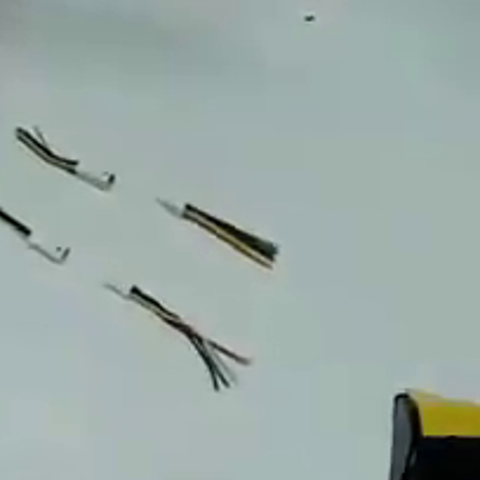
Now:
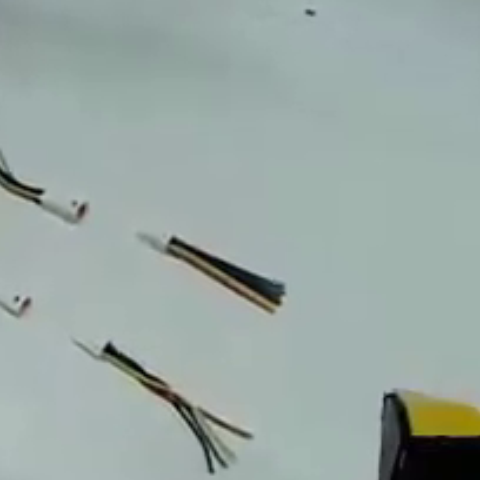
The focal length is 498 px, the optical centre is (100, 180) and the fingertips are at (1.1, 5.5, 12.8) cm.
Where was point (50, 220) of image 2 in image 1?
[84, 187]
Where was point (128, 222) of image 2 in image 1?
[150, 190]
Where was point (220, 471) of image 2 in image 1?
[223, 389]
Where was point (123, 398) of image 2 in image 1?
[143, 330]
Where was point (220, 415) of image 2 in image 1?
[225, 345]
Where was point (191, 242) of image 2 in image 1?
[203, 209]
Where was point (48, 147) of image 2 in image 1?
[82, 124]
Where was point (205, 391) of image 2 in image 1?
[212, 327]
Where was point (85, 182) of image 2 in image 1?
[114, 154]
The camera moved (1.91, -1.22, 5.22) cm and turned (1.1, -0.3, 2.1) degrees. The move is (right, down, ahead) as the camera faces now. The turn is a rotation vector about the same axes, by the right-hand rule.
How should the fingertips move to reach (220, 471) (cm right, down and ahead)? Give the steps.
Same point in image 1: (223, 389)
Lens distortion: too large to triangulate
Depth ≈ 18.0 cm
Right of the camera ≈ 5.0 cm
Down from the camera ≈ 12.3 cm
From the fingertips = (right, down, depth) − fingertips = (5.0, 12.3, 18.0) − (1.1, 5.5, 12.8) = (3.9, 6.8, 5.2) cm
Would closing now pinch that exact spot? no
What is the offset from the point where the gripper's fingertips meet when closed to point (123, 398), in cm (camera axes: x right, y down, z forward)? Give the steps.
Same point in image 1: (143, 330)
Lens distortion: too large to triangulate
Depth ≈ 20.9 cm
Right of the camera ≈ 1.0 cm
Down from the camera ≈ 9.8 cm
From the fingertips = (right, down, depth) − fingertips = (1.0, 9.8, 20.9) − (1.1, 5.5, 12.8) = (-0.1, 4.3, 8.1) cm
Would closing now pinch that exact spot? no
